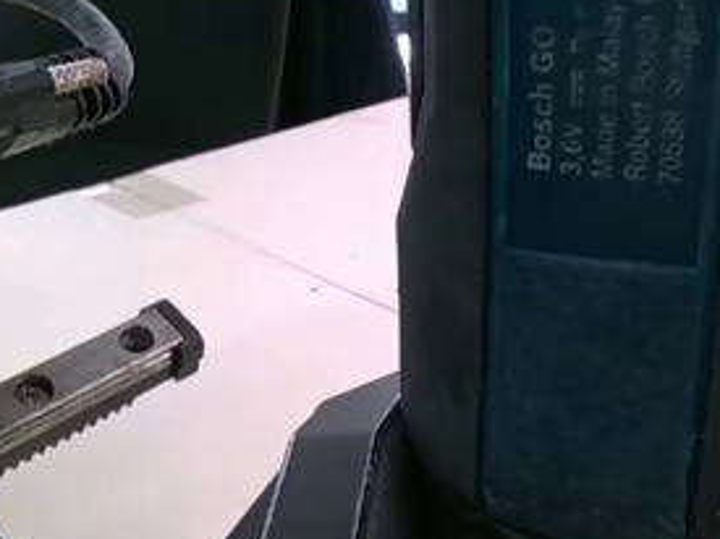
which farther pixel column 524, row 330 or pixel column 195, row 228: Pixel column 195, row 228.
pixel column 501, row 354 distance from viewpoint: 0.069 m.
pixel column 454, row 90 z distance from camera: 0.067 m.
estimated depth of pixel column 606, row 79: 0.062 m.
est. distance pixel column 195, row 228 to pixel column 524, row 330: 0.576 m.
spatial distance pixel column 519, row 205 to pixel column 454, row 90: 0.008 m.
